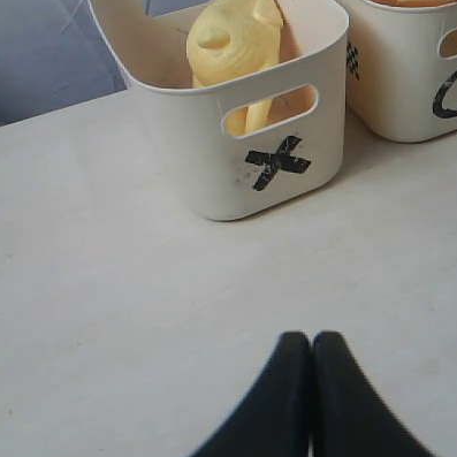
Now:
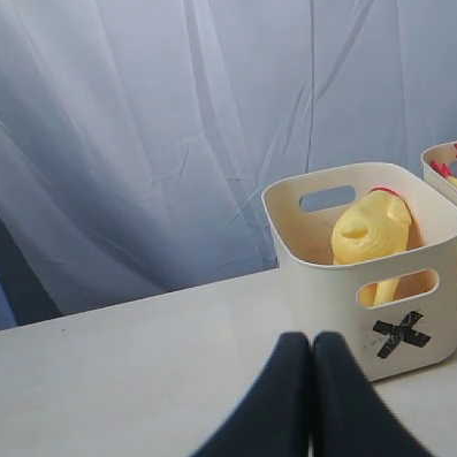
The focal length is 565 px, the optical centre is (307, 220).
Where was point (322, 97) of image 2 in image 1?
out of view
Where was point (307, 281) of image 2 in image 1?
[159, 111]
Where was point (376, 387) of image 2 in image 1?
[253, 220]
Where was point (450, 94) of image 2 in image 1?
out of view
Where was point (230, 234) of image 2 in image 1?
[65, 48]
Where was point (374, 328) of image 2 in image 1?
[247, 159]
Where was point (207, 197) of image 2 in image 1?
[24, 1]
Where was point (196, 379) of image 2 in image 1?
[42, 234]
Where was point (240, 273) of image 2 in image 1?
[87, 96]
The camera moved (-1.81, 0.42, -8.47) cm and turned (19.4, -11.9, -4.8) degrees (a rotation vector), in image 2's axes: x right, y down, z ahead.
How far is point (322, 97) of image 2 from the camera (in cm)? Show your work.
Same point in image 1: out of view, so can't triangulate
Depth by eye: about 85.8 cm
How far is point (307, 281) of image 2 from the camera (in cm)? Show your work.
Same point in image 1: (159, 111)
Lens distortion: small
Without the rotation = (159, 111) rotated by (-19.4, 11.9, 4.8) degrees = (283, 298)
Disparity in x = 283 - 307 = -24 px
Pixels from centre = 283 - 307 = -24 px
Depth = (focal length * move right - pixels from centre * move ahead) / disparity = (565 * (-1.81) - (-24) * (-8.47)) / (-24) = (-1022.65 - 203.28) / (-24) = -1225.93 / (-24) = 51.1 cm
